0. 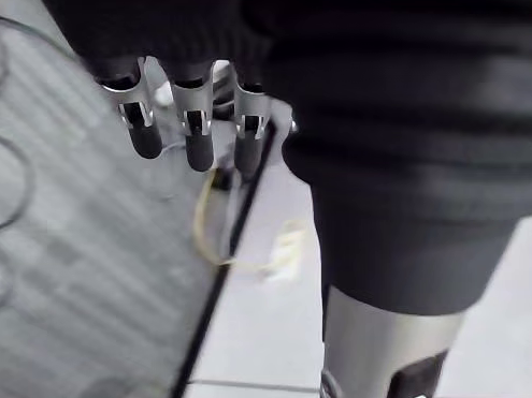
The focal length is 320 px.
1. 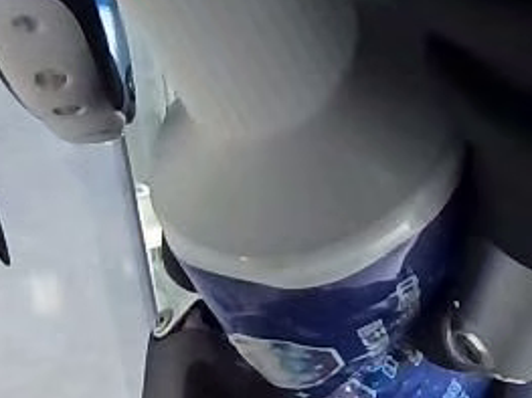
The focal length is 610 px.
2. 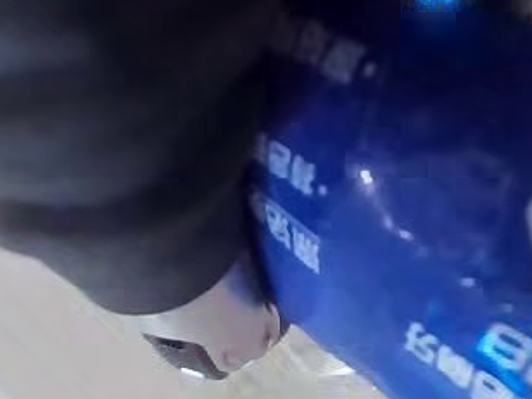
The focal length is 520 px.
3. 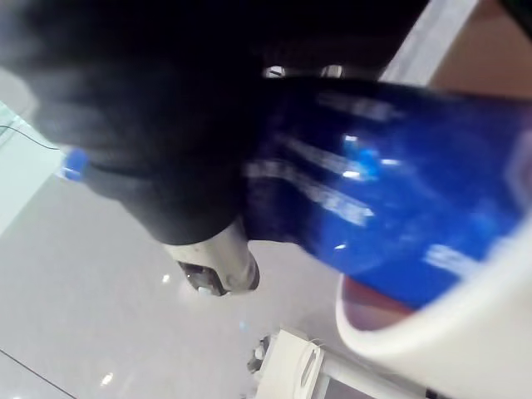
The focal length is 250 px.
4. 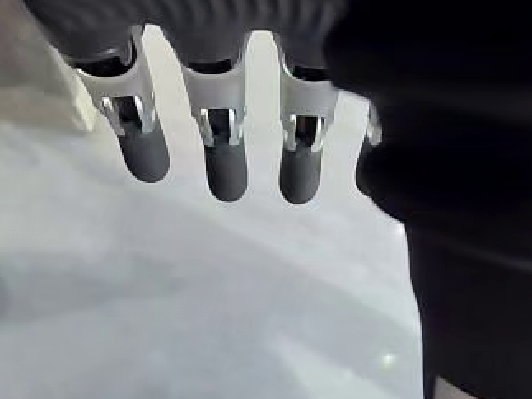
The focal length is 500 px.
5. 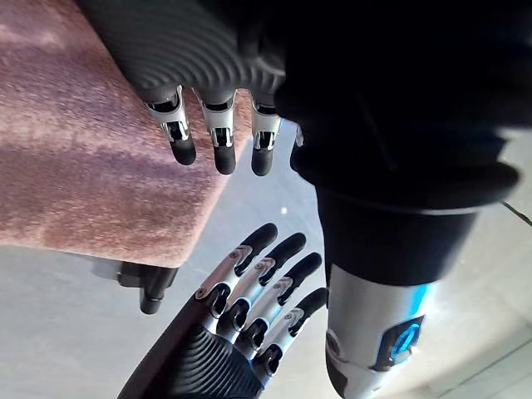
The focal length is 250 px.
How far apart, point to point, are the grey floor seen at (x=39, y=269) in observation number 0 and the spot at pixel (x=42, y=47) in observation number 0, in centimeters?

That's roughly 53.3 centimetres.

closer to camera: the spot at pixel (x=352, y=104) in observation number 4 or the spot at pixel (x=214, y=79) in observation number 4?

Should be the spot at pixel (x=214, y=79) in observation number 4.

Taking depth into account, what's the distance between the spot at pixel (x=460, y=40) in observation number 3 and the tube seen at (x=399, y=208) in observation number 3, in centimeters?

6.8 centimetres or so.

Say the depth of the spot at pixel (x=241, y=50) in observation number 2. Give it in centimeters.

Roughly 6.9 centimetres from the viewpoint.

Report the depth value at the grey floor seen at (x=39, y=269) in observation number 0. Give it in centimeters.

About 68.4 centimetres.

